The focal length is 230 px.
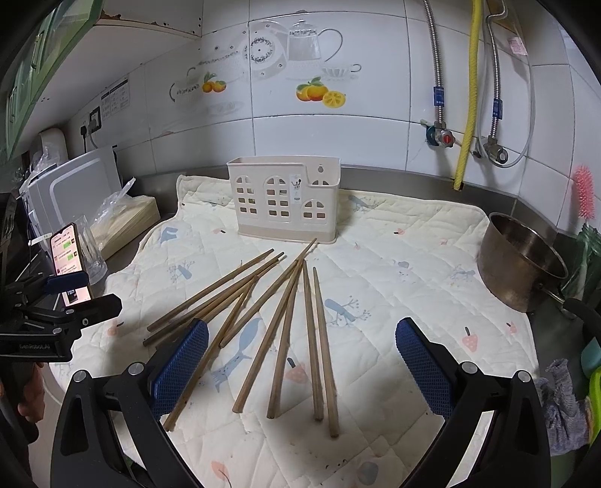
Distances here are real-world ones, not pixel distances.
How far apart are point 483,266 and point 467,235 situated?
0.129 meters

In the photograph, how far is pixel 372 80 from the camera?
0.342m

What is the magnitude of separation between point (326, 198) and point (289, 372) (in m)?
0.265

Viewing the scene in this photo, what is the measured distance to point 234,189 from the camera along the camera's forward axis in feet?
1.301

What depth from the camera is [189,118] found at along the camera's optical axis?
1.489 ft

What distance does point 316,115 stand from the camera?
1.346 ft

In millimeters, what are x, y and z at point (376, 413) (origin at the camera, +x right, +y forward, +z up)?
(70, 166, -144)

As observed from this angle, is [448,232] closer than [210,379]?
No

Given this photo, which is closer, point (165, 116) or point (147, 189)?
point (165, 116)

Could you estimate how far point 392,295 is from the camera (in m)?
0.295

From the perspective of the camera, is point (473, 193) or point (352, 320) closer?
point (352, 320)

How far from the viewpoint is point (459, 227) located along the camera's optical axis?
0.408 m

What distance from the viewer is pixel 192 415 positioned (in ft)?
0.539

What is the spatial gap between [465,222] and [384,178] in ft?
0.680

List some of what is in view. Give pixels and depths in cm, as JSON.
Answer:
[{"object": "wall tiles", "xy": [331, 128], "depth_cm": 42.1}]

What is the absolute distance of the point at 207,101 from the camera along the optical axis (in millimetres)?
424

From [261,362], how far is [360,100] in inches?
18.64

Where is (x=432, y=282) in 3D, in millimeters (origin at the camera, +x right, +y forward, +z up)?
(202, 310, -42)
